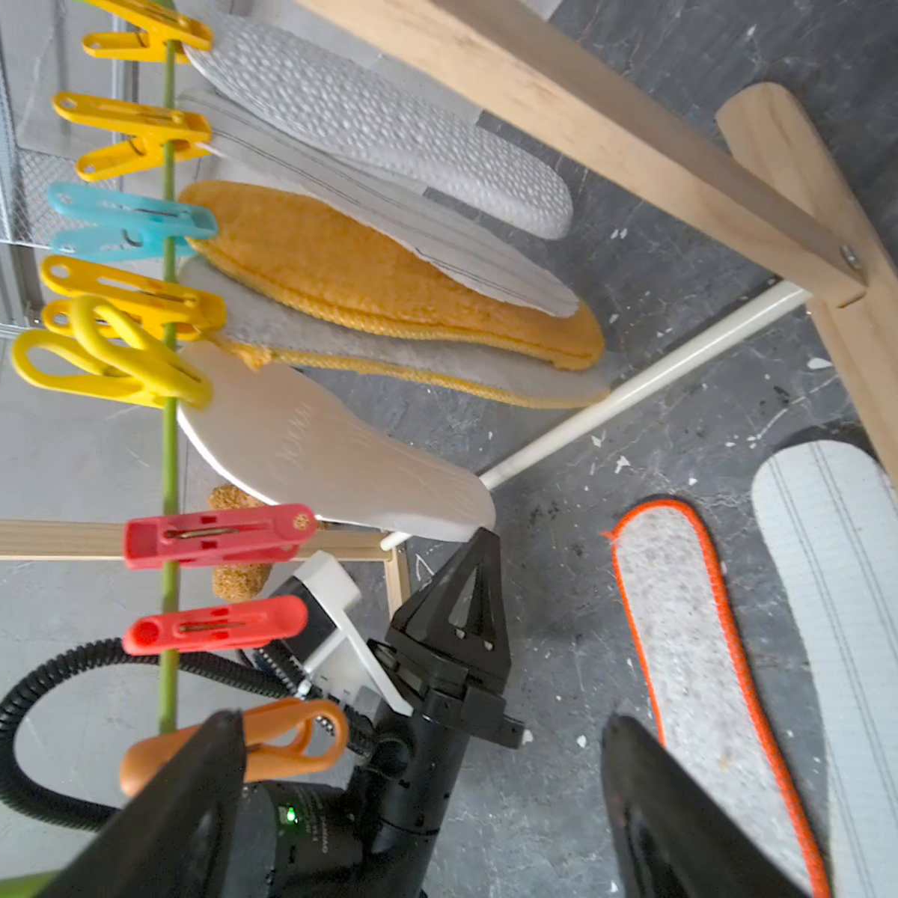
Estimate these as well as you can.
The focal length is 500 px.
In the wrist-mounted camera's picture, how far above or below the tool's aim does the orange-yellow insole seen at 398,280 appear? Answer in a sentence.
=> Jog 48 millimetres up.
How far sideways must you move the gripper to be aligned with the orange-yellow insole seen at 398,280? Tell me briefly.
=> Around 17 millimetres left.
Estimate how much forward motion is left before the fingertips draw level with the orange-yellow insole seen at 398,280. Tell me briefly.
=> 186 millimetres forward.
